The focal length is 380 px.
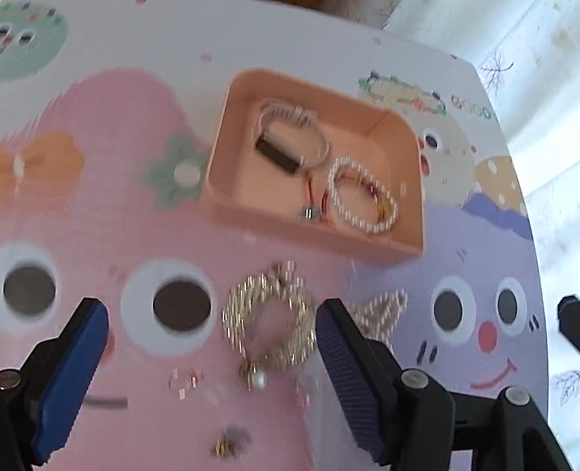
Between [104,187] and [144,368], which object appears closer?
[144,368]

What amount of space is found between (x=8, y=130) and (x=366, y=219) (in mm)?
322

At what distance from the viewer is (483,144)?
0.450 meters

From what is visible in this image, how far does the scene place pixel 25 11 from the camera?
0.279m

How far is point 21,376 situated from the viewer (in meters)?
0.067

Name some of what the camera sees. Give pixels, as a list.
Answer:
- gold bracelet (269,326)

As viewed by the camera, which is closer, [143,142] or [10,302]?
[10,302]

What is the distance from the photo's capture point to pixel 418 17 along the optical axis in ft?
1.744

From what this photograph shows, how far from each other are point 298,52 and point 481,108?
0.948ft

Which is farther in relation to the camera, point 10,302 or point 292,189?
point 292,189

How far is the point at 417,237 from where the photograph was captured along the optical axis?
300 millimetres

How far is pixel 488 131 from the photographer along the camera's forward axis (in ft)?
1.526

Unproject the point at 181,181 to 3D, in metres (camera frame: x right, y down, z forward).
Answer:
(-0.085, -0.043, 0.289)

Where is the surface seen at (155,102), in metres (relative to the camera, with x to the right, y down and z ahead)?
(-0.115, -0.117, 0.301)

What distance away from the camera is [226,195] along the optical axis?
0.294m

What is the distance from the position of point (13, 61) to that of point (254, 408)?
37.5 centimetres

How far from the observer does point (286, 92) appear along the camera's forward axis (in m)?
0.316

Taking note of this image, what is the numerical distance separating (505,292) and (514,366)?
0.284 ft
